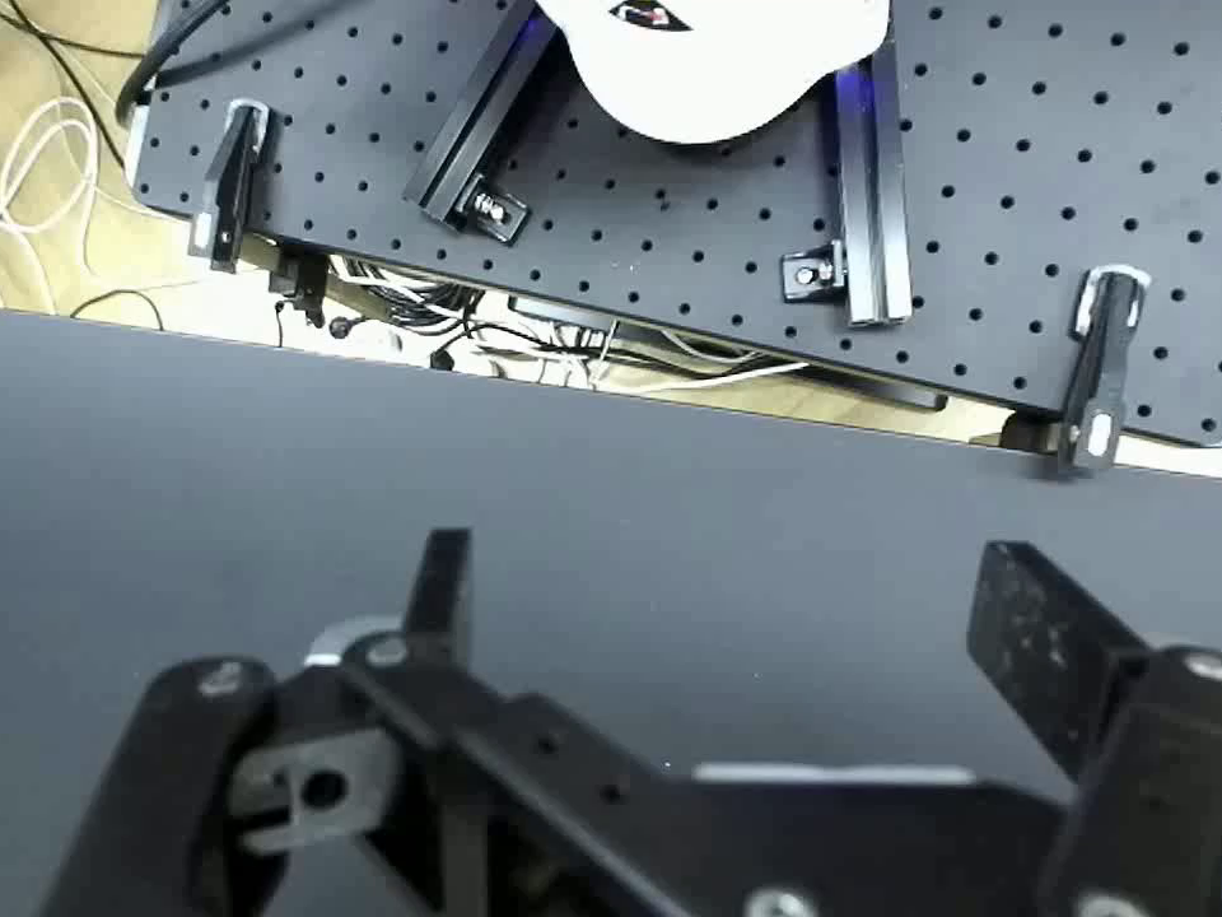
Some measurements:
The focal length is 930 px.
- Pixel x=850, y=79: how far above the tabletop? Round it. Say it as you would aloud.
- two centimetres
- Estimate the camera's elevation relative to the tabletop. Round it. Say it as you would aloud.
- fifty-five centimetres
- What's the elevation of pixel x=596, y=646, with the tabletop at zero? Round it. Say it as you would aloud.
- zero centimetres
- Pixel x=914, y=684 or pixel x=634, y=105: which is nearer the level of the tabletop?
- pixel x=914, y=684
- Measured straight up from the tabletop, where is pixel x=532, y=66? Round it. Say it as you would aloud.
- two centimetres
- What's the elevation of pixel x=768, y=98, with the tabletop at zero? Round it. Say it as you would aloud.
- four centimetres
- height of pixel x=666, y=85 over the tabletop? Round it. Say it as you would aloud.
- five centimetres
